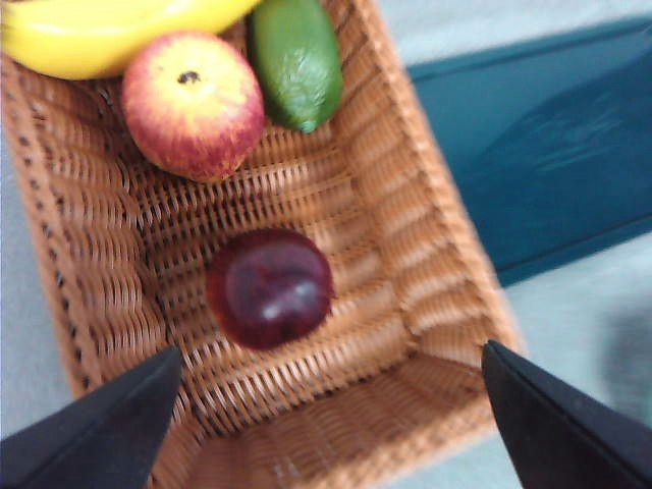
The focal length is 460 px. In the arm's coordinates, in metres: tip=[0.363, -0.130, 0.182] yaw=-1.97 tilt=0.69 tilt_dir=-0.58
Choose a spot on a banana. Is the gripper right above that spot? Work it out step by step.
Banana: at (103, 31)
Going straight down, the gripper lands at: (298, 377)
Gap right in the image ≈ -0.103 m
Gap up in the image ≈ 0.159 m
Image right, in the arm's axes = (cos(yaw), sin(yaw)) = (cos(-1.97), sin(-1.97)) = (-0.389, -0.921)
Image up, in the arm's axes = (-sin(yaw), cos(yaw)) = (0.921, -0.389)
Move = gap right * image right + gap up * image up = -0.103 * (-0.389, -0.921) + 0.159 * (0.921, -0.389) = (0.187, 0.033) m
New position = tip + move = (0.363, -0.130) + (0.187, 0.033) = (0.550, -0.097) m
Distance to move = sqrt(0.187^2 + 0.033^2) = 0.190 m
Lined up (within 0.02 m)? 0.190 >= 0.02, so no
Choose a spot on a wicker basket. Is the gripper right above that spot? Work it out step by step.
Wicker basket: at (418, 306)
Going straight down, the gripper lands at: (298, 377)
Gap right in the image ≈ 0.067 m
Gap up in the image ≈ 0.040 m
Image right, in the arm's axes = (cos(yaw), sin(yaw)) = (cos(-1.97), sin(-1.97)) = (-0.389, -0.921)
Image up, in the arm's axes = (-sin(yaw), cos(yaw)) = (0.921, -0.389)
Move = gap right * image right + gap up * image up = 0.067 * (-0.389, -0.921) + 0.040 * (0.921, -0.389) = (0.011, -0.077) m
New position = tip + move = (0.363, -0.130) + (0.011, -0.077) = (0.374, -0.207) m
Distance to move = sqrt(0.011^2 + (-0.077)^2) = 0.078 m
Lined up (within 0.02 m)? 0.078 >= 0.02, so no
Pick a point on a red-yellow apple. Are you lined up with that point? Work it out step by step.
Red-yellow apple: at (194, 103)
Going straight down, the gripper lands at: (298, 377)
Gap right in the image ≈ -0.056 m
Gap up in the image ≈ 0.120 m
Image right, in the arm's axes = (cos(yaw), sin(yaw)) = (cos(-1.97), sin(-1.97)) = (-0.389, -0.921)
Image up, in the arm's axes = (-sin(yaw), cos(yaw)) = (0.921, -0.389)
Move = gap right * image right + gap up * image up = -0.056 * (-0.389, -0.921) + 0.120 * (0.921, -0.389) = (0.132, 0.005) m
New position = tip + move = (0.363, -0.130) + (0.132, 0.005) = (0.495, -0.125) m
Distance to move = sqrt(0.132^2 + 0.005^2) = 0.132 m
Lined up (within 0.02 m)? 0.132 >= 0.02, so no
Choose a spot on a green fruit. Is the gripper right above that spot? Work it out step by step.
Green fruit: at (297, 61)
Going straight down, the gripper lands at: (298, 377)
Gap right in the image ≈ -0.009 m
Gap up in the image ≈ 0.159 m
Image right, in the arm's axes = (cos(yaw), sin(yaw)) = (cos(-1.97), sin(-1.97)) = (-0.389, -0.921)
Image up, in the arm's axes = (-sin(yaw), cos(yaw)) = (0.921, -0.389)
Move = gap right * image right + gap up * image up = -0.009 * (-0.389, -0.921) + 0.159 * (0.921, -0.389) = (0.150, -0.054) m
New position = tip + move = (0.363, -0.130) + (0.150, -0.054) = (0.513, -0.184) m
Distance to move = sqrt(0.150^2 + (-0.054)^2) = 0.159 m
Lined up (within 0.02 m)? 0.159 >= 0.02, so no
